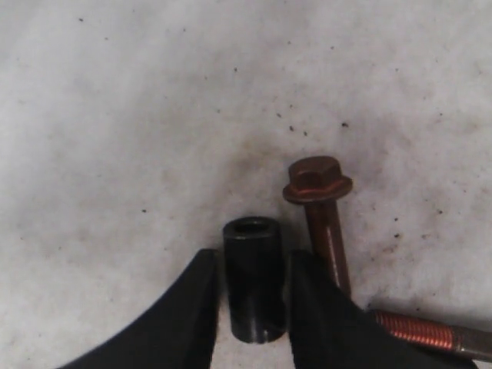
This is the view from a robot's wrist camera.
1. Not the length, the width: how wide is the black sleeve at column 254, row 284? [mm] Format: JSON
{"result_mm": 17}
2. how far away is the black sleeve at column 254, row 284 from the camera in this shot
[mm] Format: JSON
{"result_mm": 109}
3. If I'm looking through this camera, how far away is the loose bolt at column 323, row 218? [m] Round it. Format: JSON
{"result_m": 0.11}
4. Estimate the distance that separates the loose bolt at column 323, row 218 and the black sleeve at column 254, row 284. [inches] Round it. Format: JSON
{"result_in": 1}
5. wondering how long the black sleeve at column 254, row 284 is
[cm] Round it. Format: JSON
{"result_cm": 4}
